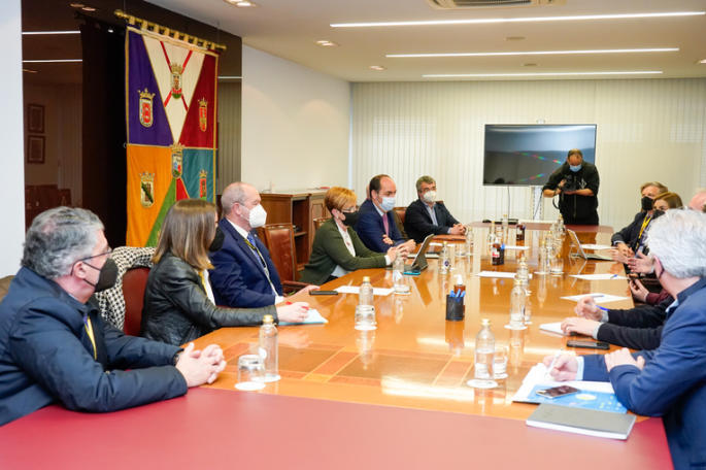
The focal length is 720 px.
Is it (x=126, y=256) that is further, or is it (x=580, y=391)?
(x=126, y=256)

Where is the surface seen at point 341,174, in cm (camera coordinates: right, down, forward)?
(-20, -106, 1257)

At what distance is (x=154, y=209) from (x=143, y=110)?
89 centimetres

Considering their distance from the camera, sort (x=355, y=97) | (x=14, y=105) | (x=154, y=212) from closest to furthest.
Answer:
(x=14, y=105) → (x=154, y=212) → (x=355, y=97)

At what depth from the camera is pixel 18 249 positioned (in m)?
5.07

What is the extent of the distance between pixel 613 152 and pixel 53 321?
37.1 feet

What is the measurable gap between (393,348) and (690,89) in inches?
416

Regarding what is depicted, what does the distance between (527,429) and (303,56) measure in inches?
330

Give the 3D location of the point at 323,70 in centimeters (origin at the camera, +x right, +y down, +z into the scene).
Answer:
(-46, -255, 1112)

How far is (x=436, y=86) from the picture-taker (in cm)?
1243

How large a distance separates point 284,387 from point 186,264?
111cm

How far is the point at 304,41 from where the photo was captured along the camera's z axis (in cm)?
848

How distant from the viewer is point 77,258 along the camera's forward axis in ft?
6.82

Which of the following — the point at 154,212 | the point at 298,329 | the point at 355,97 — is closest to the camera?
the point at 298,329

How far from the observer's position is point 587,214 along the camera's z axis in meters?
9.19

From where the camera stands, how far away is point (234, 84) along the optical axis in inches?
323

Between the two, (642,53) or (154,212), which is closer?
(154,212)

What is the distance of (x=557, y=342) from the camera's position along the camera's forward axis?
2797 millimetres

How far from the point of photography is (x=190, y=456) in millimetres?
1642

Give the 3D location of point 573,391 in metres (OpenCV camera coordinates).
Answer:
(0.66, 0.47, 2.15)

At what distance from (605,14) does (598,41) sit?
1.51 metres

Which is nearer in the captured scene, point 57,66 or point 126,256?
point 126,256

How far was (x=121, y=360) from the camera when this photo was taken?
245 cm
